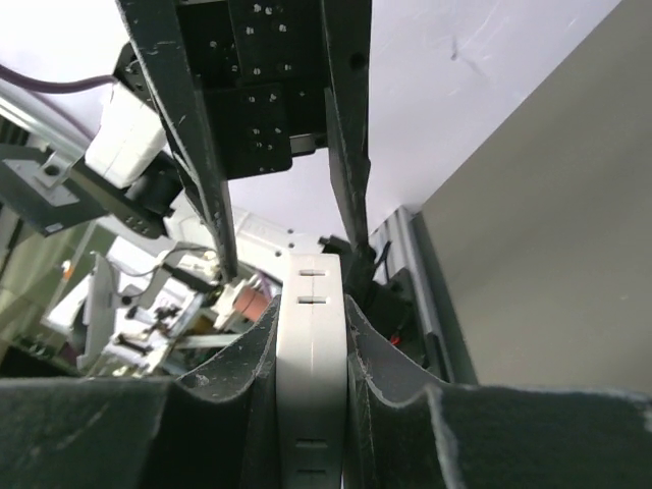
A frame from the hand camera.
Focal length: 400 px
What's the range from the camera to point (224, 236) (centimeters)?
16.5
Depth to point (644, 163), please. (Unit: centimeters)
35.9
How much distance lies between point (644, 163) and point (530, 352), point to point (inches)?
7.9
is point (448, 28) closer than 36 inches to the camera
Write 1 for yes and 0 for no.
1
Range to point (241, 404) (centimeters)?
5.3
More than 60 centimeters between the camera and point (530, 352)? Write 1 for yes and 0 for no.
0
